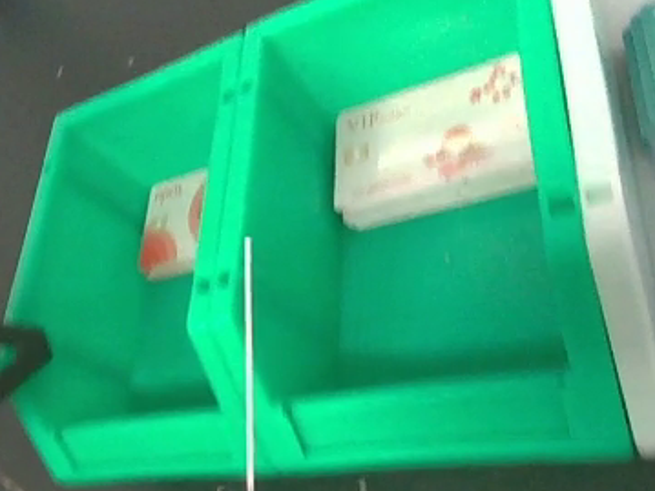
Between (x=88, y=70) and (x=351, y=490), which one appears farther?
(x=88, y=70)

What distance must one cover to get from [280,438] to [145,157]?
18.9 cm

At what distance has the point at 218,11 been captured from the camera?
479 millimetres

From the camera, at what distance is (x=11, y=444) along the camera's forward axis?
0.384 meters

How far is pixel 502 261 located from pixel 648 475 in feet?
0.307

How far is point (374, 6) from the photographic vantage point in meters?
0.291

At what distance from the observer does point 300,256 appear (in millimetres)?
293

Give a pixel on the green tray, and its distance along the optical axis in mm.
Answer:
(422,418), 235 mm

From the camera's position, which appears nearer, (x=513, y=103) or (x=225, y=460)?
(x=225, y=460)

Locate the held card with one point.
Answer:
(249, 349)

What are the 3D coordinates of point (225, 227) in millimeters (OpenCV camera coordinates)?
(-38, -7, 263)

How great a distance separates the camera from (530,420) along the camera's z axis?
0.222 meters

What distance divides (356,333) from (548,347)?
0.256ft

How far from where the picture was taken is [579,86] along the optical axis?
220 mm

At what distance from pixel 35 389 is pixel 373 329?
0.151 meters

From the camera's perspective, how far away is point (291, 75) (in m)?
0.318

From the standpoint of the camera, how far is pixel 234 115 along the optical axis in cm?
29.0

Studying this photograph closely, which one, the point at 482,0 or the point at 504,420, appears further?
the point at 482,0

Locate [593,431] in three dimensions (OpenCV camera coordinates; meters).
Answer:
(0.076, 0.054, 0.214)
